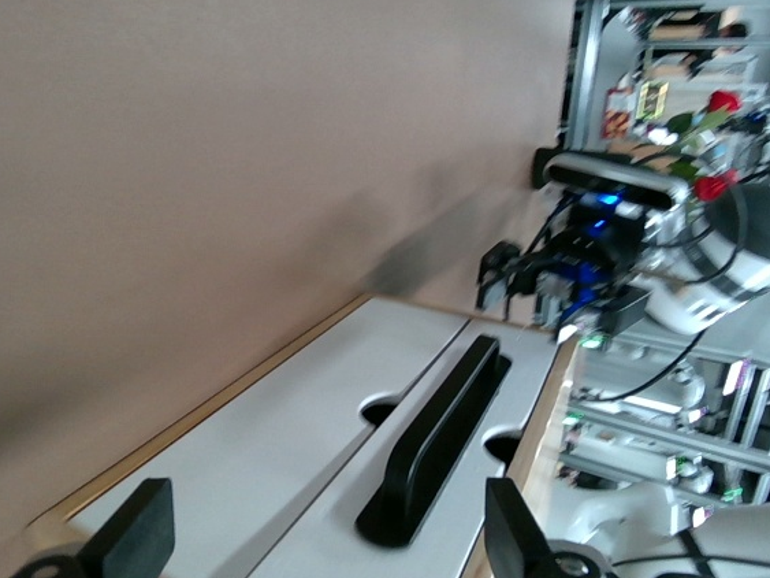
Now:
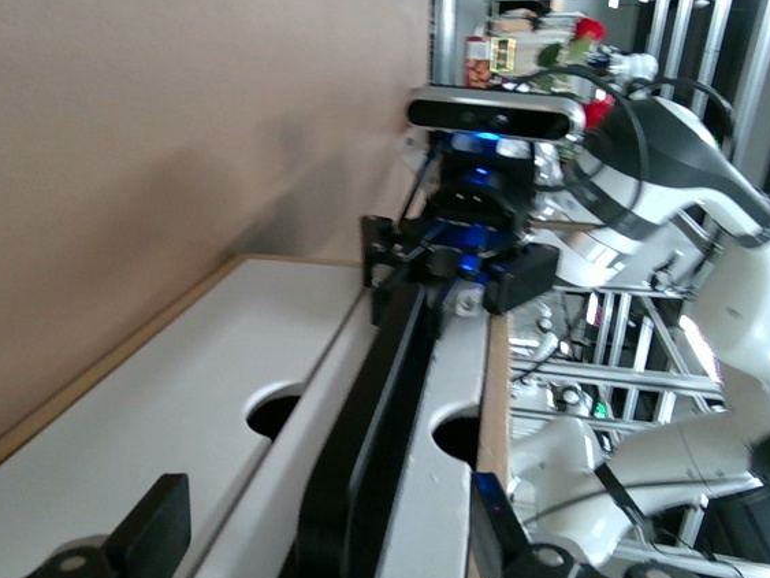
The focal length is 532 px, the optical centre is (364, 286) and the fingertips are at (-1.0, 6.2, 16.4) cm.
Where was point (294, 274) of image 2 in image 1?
[409, 312]
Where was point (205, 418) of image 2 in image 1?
[333, 406]
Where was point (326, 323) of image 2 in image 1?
[427, 353]
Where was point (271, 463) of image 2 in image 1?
[374, 439]
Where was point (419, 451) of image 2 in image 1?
[471, 451]
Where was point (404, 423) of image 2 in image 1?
[464, 431]
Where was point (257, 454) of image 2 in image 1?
[366, 432]
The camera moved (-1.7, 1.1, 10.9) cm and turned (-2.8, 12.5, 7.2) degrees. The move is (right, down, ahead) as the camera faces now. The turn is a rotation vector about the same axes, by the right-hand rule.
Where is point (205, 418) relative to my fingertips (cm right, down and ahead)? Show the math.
In image 1: (333, 406)
Lens distortion: small
Without the rotation = (333, 406) rotated by (2.8, -12.5, -7.2) degrees = (229, 393)
Shift in y = 393 - 418 = -25 px
Pixels from centre = 393 - 286 = 107 px
Depth = (focal length * move down - pixels from centre * move ahead) / shift = (532 * 1.1 - 107 * 10.9) / (-25) = (585.2 - 1166.3) / (-25) = -581.1 / (-25) = 23.2 cm
Right of the camera = (x - centre x) * depth / focal length = (205 - 364) * 23.2 / 532 = -6.9 cm
Down from the camera = (y - centre y) * depth / focal length = (418 - 286) * 23.2 / 532 = 5.8 cm
From the fingertips = (right, down, depth) - fingertips = (-6.9, 5.8, 23.2) - (-1.0, 6.2, 16.4) = (-5.9, -0.4, 6.8) cm
Would the fingertips close on that exact spot? no
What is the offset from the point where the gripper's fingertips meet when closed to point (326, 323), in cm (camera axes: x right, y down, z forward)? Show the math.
In image 1: (427, 353)
Lens distortion: small
Without the rotation = (427, 353) rotated by (2.8, -12.5, -7.2) degrees = (317, 325)
Shift in x = 317 - 326 = -9 px, too small to triangulate
Depth by eye ≈ 30.7 cm
Right of the camera = (x - centre x) * depth / focal length = (326 - 364) * 30.7 / 532 = -2.2 cm
Down from the camera = (y - centre y) * depth / focal length = (323 - 286) * 30.7 / 532 = 2.1 cm
From the fingertips = (right, down, depth) - fingertips = (-2.2, 2.1, 30.7) - (-1.0, 6.2, 16.4) = (-1.2, -4.1, 14.3) cm
Would the fingertips close on that exact spot? no
